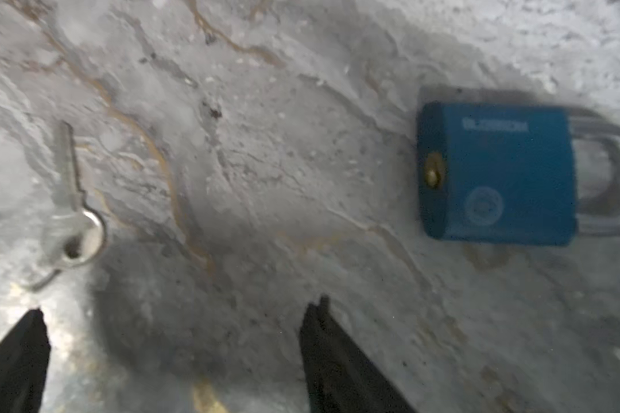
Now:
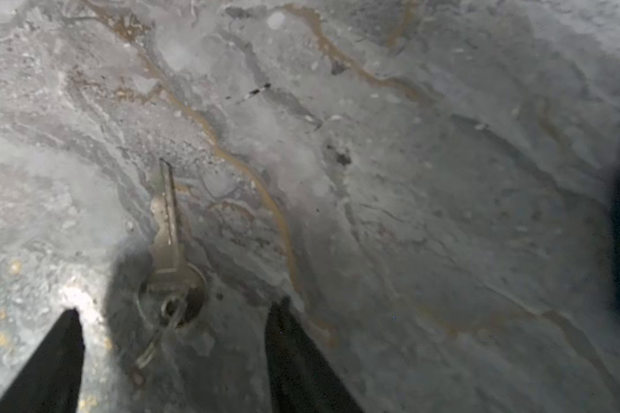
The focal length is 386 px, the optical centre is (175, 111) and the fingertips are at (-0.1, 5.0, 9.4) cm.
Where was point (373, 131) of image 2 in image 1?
[239, 89]
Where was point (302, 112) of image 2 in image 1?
[182, 76]
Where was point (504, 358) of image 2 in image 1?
[342, 266]
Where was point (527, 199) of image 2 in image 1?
[356, 138]
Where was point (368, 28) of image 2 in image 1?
[234, 6]
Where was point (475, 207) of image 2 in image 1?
[318, 147]
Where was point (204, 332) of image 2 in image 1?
[101, 269]
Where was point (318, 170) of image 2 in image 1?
[195, 124]
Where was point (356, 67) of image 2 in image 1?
[225, 38]
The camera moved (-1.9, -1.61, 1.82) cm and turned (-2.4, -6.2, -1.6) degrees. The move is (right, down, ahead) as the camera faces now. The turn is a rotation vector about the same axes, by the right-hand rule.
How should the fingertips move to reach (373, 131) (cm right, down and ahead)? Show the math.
Same point in image 1: (239, 89)
Lens distortion: small
Without the rotation = (239, 89) rotated by (2.4, 6.2, 1.6) degrees = (284, 74)
Shift in x = 284 − 373 = -89 px
Pixels from centre = 284 − 175 = 109 px
Depth = (focal length × move right − pixels from centre × move ahead) ÷ shift = (386 × (-1.9) − 109 × 1.82) ÷ (-89) = (-733.4 − 198.38) ÷ (-89) = -931.78 ÷ (-89) = 10.5 cm
Right of the camera = (x − centre x) × depth ÷ focal length = (373 − 175) × 10.5 ÷ 386 = 5.4 cm
Down from the camera = (y − centre y) × depth ÷ focal length = (131 − 111) × 10.5 ÷ 386 = 0.5 cm
From the fingertips = (right, down, depth) − fingertips = (5.4, 0.5, 10.5) − (-0.1, 5.0, 9.4) = (5.5, -4.5, 1.1) cm
Would the fingertips close on that exact spot? no
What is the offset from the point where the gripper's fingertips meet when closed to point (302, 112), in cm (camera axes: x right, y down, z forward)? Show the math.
Same point in image 1: (182, 76)
Lens distortion: small
Without the rotation = (182, 76) rotated by (2.4, 6.2, 1.6) degrees = (225, 60)
Shift in x = 225 − 302 = -77 px
Pixels from centre = 225 − 175 = 50 px
Depth = (focal length × move right − pixels from centre × move ahead) ÷ shift = (386 × (-1.9) − 50 × 1.82) ÷ (-77) = (-733.4 − 91) ÷ (-77) = -824.4 ÷ (-77) = 10.7 cm
Right of the camera = (x − centre x) × depth ÷ focal length = (302 − 175) × 10.7 ÷ 386 = 3.5 cm
Down from the camera = (y − centre y) × depth ÷ focal length = (112 − 111) × 10.7 ÷ 386 = 0.0 cm
From the fingertips = (right, down, depth) − fingertips = (3.5, 0.0, 10.7) − (-0.1, 5.0, 9.4) = (3.6, -5.0, 1.3) cm
Would the fingertips close on that exact spot? no
